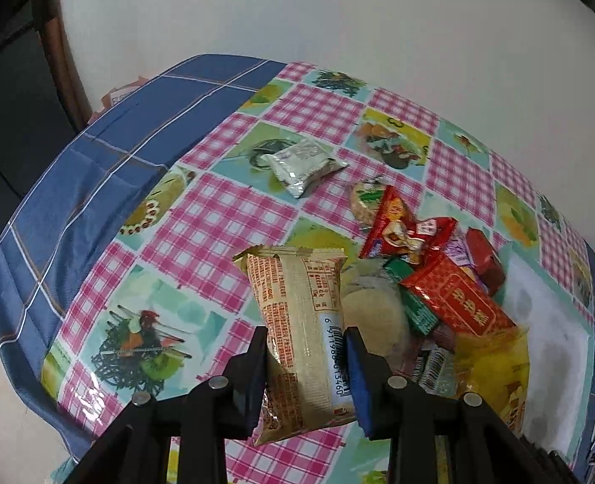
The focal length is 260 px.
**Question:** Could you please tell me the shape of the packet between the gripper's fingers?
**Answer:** It is roughly rectangular and elongated.

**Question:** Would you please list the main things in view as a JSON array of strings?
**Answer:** ["black gripper", "tan packet", "silver packet", "red packets", "green packet", "yellow packet", "patterned tablecloth", "blue cloth", "white tray-like object", "wall"]

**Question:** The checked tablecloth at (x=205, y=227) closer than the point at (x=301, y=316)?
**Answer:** No

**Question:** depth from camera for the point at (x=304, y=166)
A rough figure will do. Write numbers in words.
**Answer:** Twenty-eight centimetres

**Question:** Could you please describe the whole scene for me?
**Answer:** A black gripper is positioned around a wrapped packet above a table covered with a patterned cloth. A cluster of colorful wrapped packets lies to the right, with a silvery one set apart from them. A pale, plain wall is visible behind the table.

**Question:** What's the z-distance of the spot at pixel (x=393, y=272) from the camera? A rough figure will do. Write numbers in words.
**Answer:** Twenty-two centimetres

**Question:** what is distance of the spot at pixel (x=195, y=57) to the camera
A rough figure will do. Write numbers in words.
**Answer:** Forty-nine centimetres

